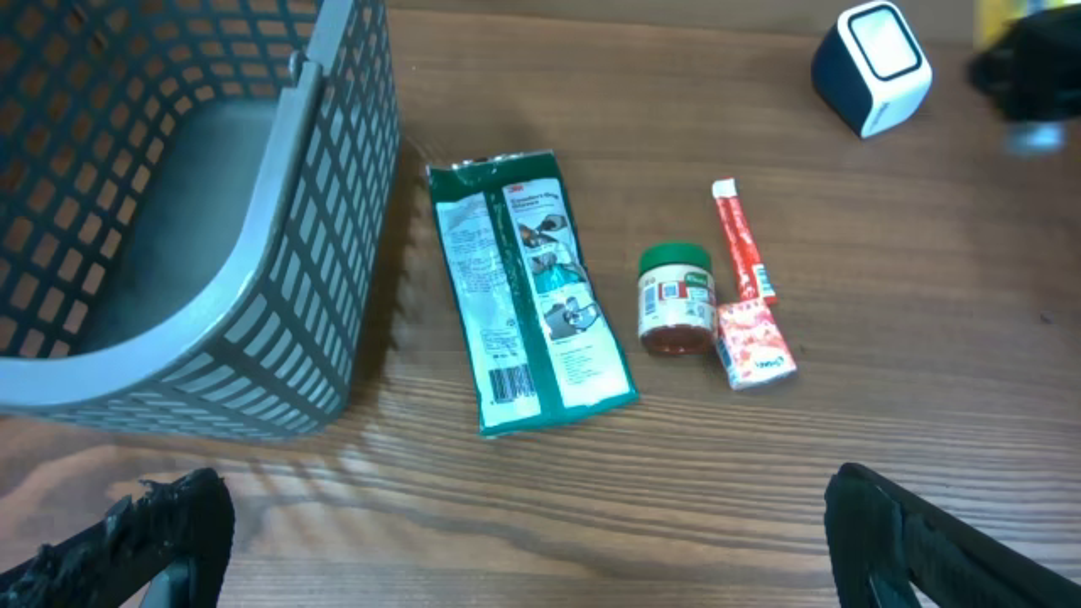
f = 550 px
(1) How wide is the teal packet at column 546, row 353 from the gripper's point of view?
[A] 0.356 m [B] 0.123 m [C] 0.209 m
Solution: [B] 0.123 m
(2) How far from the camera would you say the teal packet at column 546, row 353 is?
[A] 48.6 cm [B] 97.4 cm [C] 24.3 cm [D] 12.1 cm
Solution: [A] 48.6 cm
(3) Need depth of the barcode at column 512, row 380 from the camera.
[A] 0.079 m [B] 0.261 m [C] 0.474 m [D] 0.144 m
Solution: [C] 0.474 m
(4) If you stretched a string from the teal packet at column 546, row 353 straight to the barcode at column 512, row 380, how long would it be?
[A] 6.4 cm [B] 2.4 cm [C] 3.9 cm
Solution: [C] 3.9 cm
